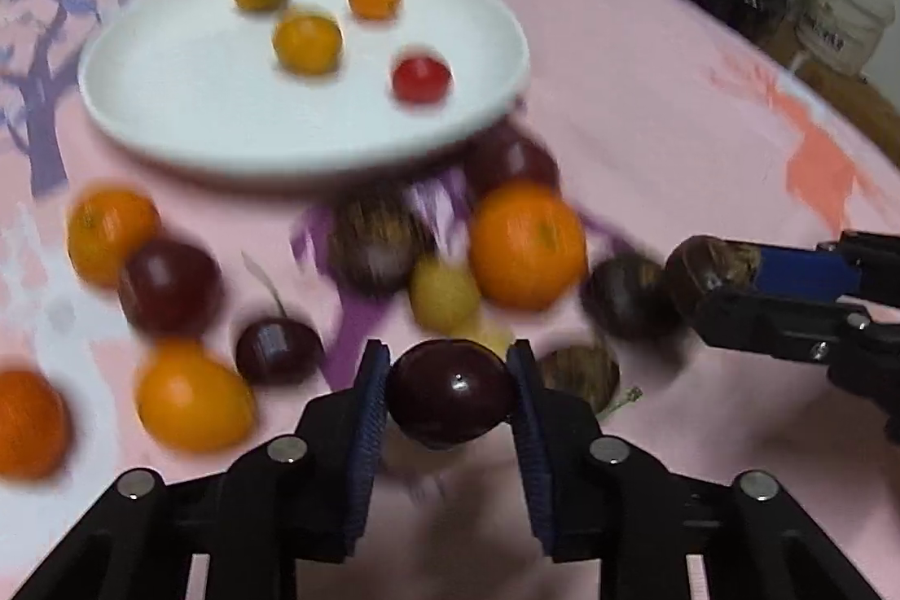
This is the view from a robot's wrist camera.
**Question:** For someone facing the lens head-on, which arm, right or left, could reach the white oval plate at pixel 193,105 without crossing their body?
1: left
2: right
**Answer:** 2

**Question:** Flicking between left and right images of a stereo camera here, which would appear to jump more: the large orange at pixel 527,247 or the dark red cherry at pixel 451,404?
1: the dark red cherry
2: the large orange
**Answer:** 1

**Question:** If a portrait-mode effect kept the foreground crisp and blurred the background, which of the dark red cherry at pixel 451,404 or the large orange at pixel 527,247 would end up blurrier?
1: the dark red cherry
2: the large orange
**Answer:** 2

